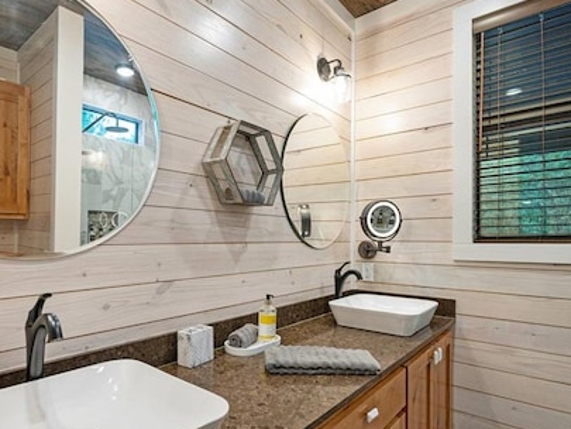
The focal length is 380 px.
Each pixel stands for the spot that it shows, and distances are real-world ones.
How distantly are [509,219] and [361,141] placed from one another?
89 cm

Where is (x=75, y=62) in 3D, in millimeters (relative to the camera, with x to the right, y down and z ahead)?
(-592, -421, 1030)

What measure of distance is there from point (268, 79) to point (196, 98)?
478mm

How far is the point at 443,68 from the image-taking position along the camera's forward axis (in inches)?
84.4

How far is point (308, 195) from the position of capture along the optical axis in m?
1.98

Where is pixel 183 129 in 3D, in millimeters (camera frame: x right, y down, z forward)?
(-363, -294, 1313)

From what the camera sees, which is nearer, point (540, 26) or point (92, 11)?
point (92, 11)

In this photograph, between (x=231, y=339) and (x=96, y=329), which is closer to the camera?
(x=96, y=329)

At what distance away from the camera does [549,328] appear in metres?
1.80

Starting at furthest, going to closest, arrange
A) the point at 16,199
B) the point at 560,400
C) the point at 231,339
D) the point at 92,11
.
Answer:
1. the point at 560,400
2. the point at 231,339
3. the point at 92,11
4. the point at 16,199

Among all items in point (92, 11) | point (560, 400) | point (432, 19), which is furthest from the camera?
point (432, 19)

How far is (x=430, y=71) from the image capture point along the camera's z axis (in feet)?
7.14

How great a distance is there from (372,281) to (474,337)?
58 cm

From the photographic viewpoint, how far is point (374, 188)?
231cm

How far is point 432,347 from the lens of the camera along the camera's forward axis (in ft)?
5.49

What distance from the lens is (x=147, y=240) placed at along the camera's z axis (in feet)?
3.86

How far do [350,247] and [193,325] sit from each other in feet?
4.16

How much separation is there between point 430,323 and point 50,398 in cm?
167

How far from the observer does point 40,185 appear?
36.5 inches

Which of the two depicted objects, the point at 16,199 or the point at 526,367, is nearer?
the point at 16,199

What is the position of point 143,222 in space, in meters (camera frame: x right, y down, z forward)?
(-0.46, 0.03, 1.17)

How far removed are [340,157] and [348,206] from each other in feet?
0.98

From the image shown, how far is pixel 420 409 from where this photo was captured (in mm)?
1537
